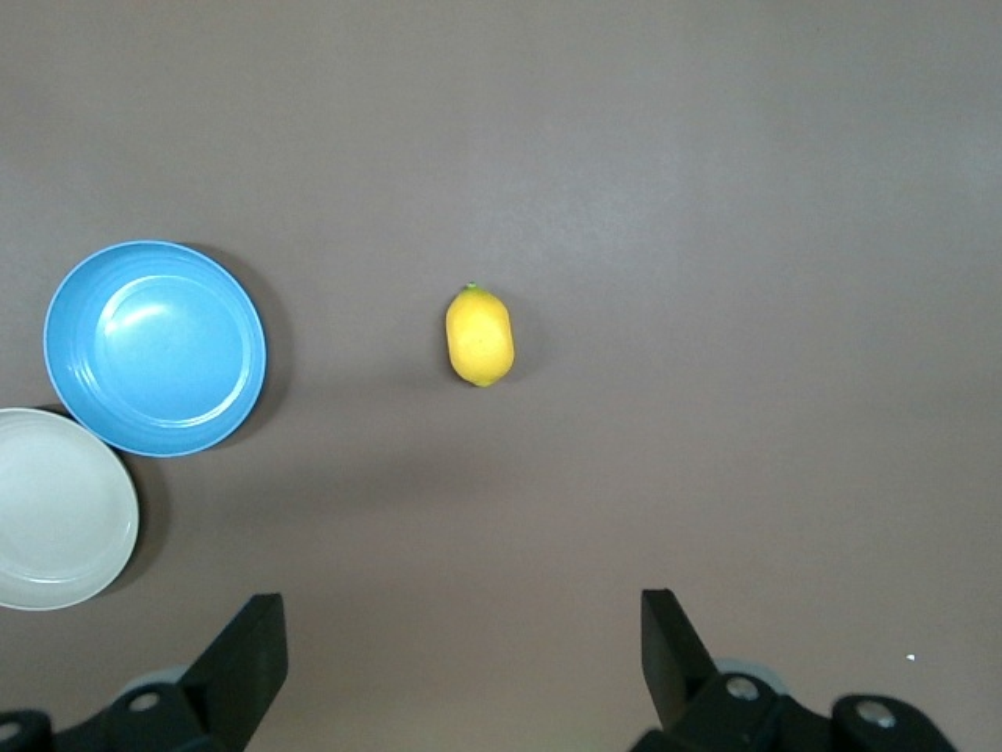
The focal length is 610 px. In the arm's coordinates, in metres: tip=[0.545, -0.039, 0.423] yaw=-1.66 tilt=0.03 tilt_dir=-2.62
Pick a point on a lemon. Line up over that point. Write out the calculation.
Lemon: at (478, 325)
Spot straight below the gripper: (482, 386)
Gap right in the picture: about -0.002 m
Gap up in the picture: about 0.056 m
Picture right, in the arm's axes = (cos(yaw), sin(yaw)) = (cos(-1.66), sin(-1.66)) = (-0.089, -0.996)
Picture up, in the arm's axes = (-sin(yaw), cos(yaw)) = (0.996, -0.089)
Move = gap right * picture right + gap up * picture up = -0.002 * (-0.089, -0.996) + 0.056 * (0.996, -0.089) = (0.056, -0.003) m
Target = tip + move = (0.545, -0.039) + (0.056, -0.003) = (0.601, -0.042) m
Length of the move = sqrt(0.056^2 + (-0.003)^2) = 0.056 m
Already lined up (within 0.02 m)? 0.056 >= 0.02, so no
